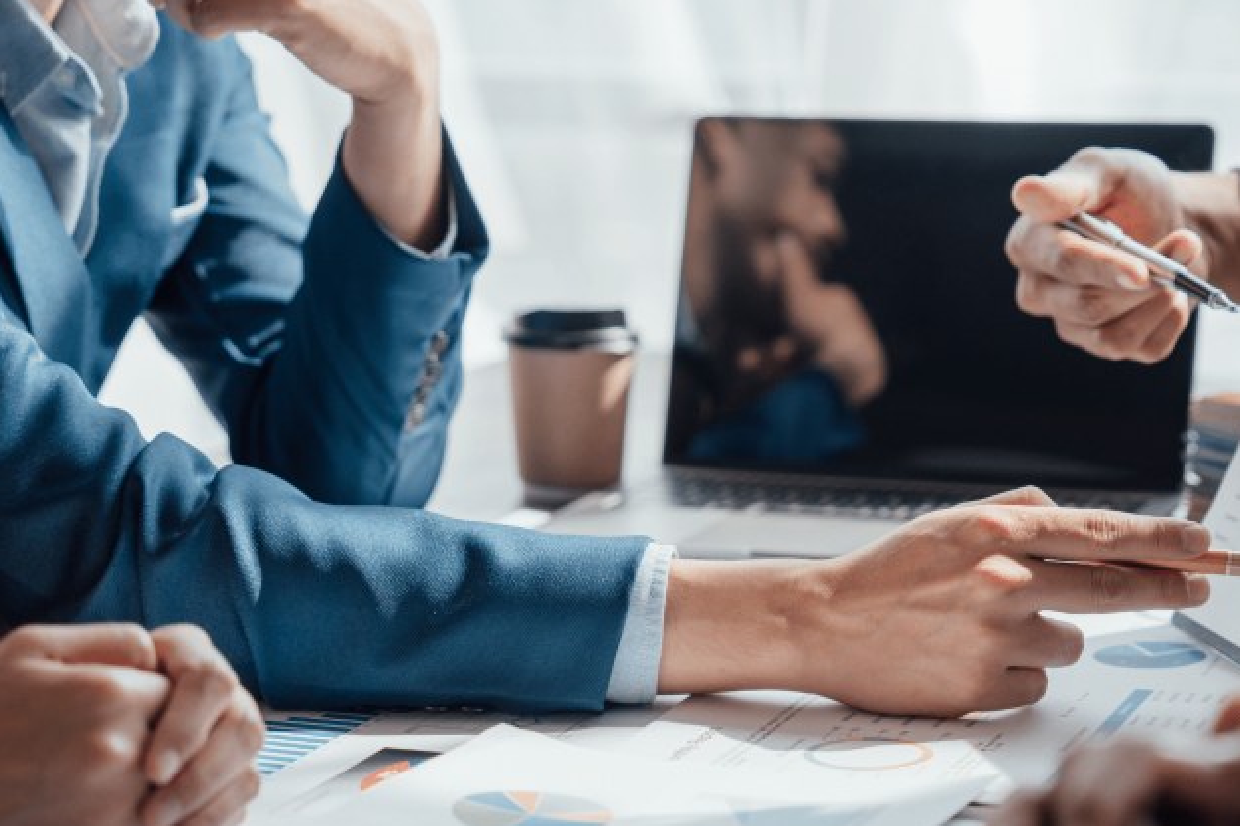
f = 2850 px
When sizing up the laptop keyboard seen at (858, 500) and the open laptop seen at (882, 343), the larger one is the open laptop.
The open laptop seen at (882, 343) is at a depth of 1.50 m.
